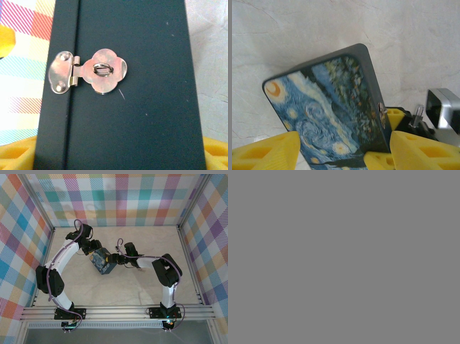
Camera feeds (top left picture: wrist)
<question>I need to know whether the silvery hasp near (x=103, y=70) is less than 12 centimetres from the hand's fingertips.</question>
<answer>Yes</answer>
